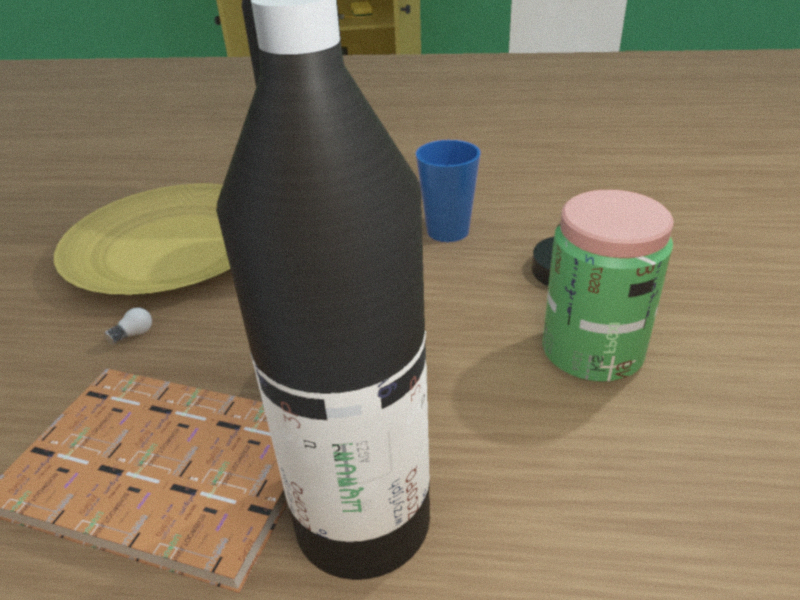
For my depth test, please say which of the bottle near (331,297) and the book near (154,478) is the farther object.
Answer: The book
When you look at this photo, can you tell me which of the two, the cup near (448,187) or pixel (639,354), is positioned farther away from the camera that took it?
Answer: The cup near (448,187)
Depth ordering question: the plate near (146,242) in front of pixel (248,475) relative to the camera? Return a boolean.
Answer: False
